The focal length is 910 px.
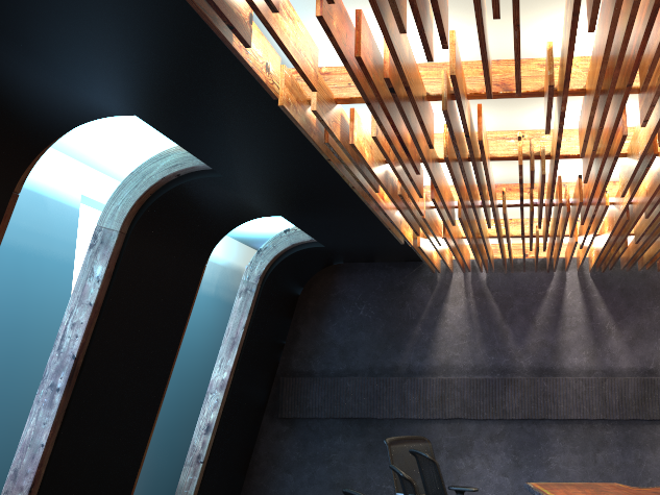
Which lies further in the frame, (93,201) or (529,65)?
(93,201)

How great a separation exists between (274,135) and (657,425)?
6722 mm

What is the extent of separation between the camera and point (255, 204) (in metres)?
7.36

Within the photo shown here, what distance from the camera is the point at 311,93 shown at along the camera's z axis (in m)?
4.75

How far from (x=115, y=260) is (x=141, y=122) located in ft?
3.87

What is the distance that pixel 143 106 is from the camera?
477cm

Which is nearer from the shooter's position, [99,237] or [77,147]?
[99,237]

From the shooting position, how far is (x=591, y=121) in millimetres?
4398

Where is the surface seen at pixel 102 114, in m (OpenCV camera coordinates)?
(-1.20, -0.71, 4.90)

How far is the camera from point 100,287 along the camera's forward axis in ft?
20.7

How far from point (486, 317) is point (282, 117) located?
6287mm

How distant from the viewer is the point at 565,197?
6.96m

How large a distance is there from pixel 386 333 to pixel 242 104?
650cm

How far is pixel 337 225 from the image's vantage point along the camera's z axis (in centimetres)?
827

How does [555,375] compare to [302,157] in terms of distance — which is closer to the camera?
[302,157]

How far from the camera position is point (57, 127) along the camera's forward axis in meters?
4.91

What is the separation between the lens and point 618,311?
10333 mm

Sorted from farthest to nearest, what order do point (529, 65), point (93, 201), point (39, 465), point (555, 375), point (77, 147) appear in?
1. point (555, 375)
2. point (93, 201)
3. point (77, 147)
4. point (39, 465)
5. point (529, 65)

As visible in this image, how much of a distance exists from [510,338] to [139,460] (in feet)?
15.1

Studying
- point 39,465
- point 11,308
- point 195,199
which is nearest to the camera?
point 39,465

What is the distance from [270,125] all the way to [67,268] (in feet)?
12.2

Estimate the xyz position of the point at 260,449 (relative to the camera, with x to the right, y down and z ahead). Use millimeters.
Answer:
(-779, 2285, 10972)

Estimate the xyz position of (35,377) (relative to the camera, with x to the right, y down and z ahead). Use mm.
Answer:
(-2321, 1009, 7704)
